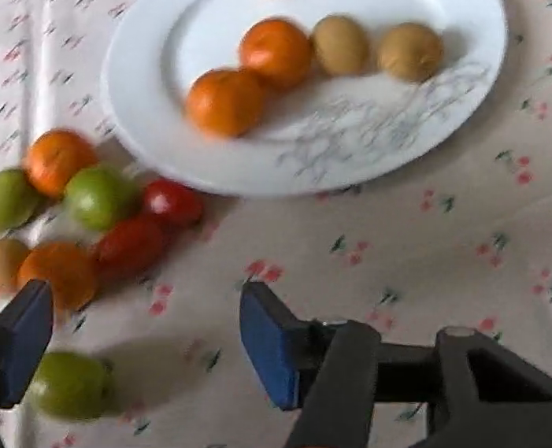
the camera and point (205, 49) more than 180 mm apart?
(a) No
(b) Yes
(b)
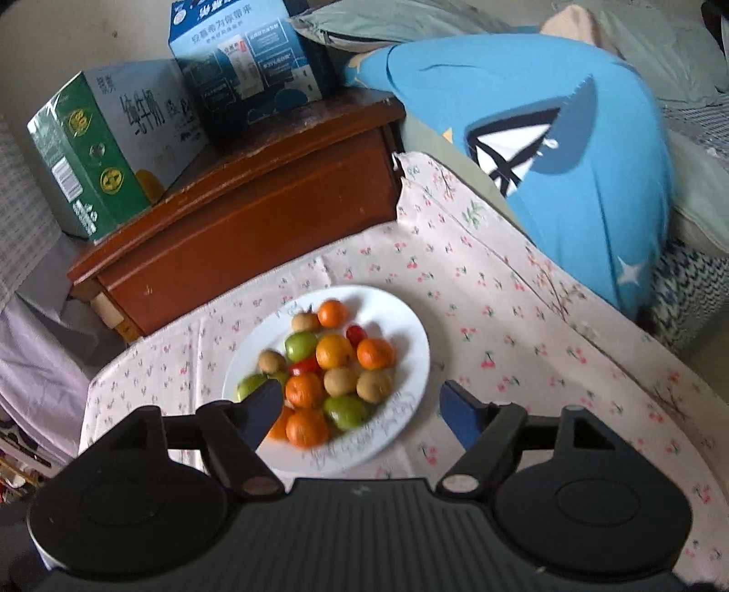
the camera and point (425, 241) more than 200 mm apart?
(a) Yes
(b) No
(a)
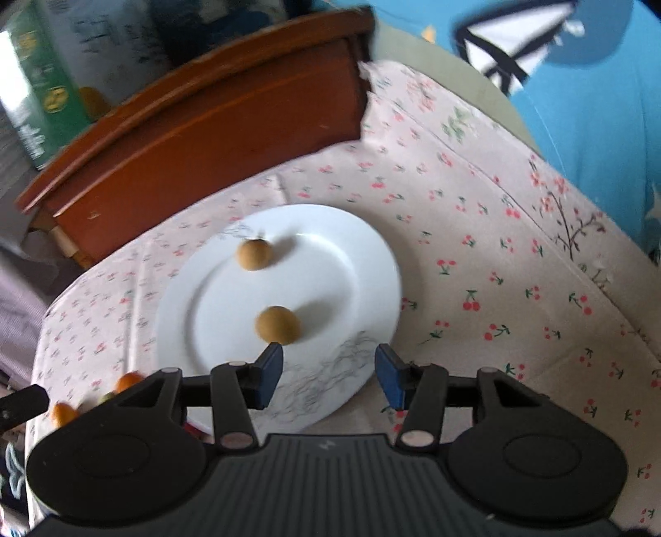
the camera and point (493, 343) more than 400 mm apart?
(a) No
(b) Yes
(a)
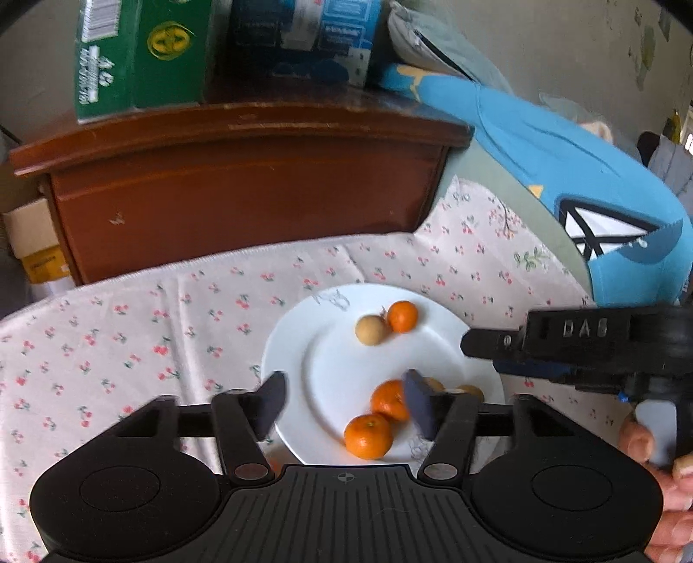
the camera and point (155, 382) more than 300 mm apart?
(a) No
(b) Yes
(a)
